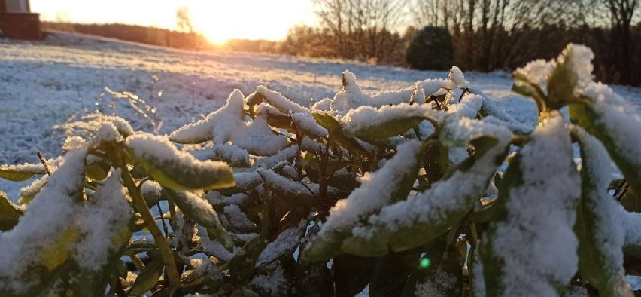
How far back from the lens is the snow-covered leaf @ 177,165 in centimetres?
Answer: 49.9 cm or so.
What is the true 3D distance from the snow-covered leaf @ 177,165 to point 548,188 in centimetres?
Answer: Somewhere around 23.3 cm.
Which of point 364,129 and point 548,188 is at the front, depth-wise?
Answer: Point 548,188 is closer.
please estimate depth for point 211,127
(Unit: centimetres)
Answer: I'd say 73.8 cm.
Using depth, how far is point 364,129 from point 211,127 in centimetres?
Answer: I get 23.4 cm.
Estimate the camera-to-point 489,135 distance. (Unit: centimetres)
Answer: The camera is 48.0 cm from point 489,135.
